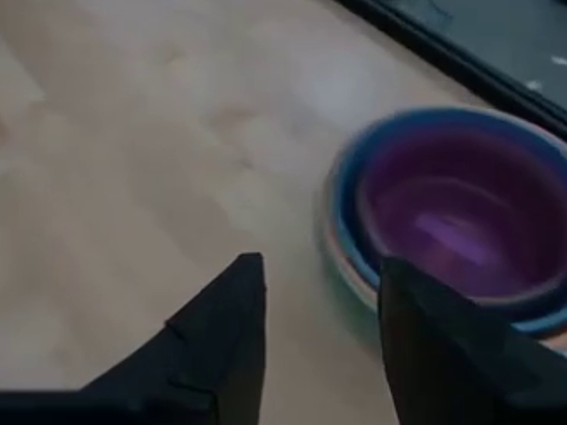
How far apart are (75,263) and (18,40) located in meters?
0.266

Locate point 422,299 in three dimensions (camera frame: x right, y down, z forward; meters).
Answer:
(0.020, 0.013, 0.084)

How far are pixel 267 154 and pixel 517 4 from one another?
1.923 metres

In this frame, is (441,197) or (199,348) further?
(441,197)

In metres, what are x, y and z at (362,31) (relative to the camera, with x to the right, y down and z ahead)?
(0.078, -0.181, 0.556)

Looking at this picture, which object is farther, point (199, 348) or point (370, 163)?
point (370, 163)

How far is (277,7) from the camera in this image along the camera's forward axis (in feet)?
1.877

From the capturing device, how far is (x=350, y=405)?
0.338 m

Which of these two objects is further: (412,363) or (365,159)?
(365,159)

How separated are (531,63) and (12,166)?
1772 millimetres

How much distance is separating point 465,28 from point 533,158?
1.731 meters

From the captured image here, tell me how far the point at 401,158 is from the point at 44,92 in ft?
1.030

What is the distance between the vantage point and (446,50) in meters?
0.521

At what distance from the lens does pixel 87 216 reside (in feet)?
1.321

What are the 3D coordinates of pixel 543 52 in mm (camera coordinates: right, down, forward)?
(854, -527, 1852)

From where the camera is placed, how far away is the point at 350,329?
366 mm

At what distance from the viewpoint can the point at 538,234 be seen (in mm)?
360

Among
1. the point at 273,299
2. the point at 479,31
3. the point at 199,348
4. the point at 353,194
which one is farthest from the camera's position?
the point at 479,31

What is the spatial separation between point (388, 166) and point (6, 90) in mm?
339

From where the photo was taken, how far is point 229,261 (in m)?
0.389

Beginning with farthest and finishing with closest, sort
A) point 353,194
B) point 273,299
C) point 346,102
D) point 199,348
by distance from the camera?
point 346,102, point 273,299, point 353,194, point 199,348

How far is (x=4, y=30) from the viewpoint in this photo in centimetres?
52.5

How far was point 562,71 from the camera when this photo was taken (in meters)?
1.793
